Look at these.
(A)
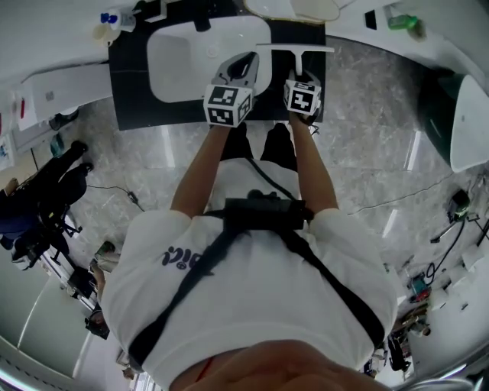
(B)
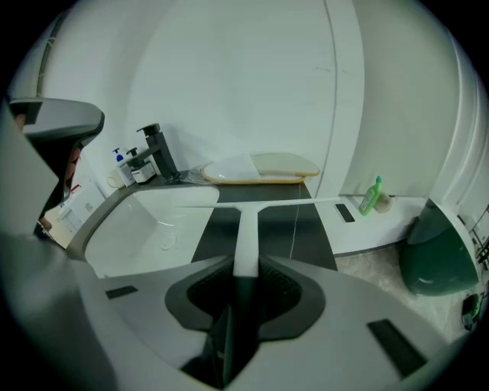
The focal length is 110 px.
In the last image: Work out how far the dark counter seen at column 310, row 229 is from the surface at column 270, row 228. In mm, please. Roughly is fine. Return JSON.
{"result_mm": 66}
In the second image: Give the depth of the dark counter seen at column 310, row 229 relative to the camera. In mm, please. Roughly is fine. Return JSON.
{"result_mm": 167}
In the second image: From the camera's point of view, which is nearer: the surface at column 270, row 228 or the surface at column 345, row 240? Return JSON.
{"result": "surface at column 270, row 228"}
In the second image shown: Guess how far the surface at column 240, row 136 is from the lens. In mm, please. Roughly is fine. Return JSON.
{"result_mm": 309}
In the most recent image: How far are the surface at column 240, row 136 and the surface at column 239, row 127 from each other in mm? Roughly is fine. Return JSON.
{"result_mm": 28}
